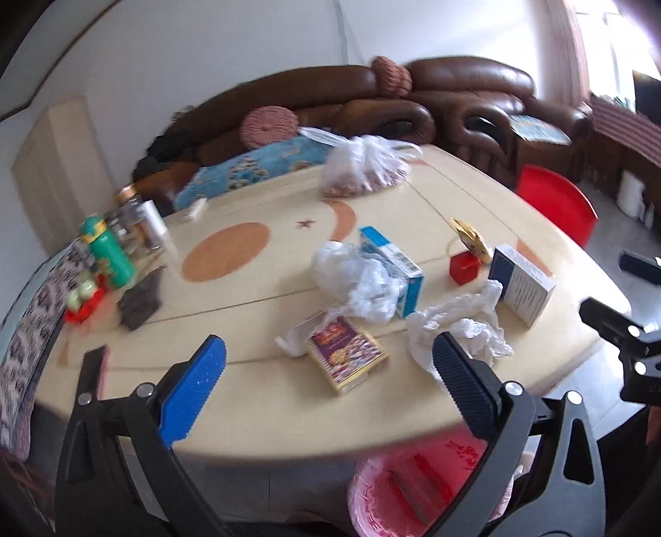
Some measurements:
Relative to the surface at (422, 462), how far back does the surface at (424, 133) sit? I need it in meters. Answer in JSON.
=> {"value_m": 0.612}
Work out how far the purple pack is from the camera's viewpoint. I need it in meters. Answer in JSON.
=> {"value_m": 0.236}
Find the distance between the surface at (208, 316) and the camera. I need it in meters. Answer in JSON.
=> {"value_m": 0.351}
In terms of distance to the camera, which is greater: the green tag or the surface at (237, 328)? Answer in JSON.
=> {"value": null}
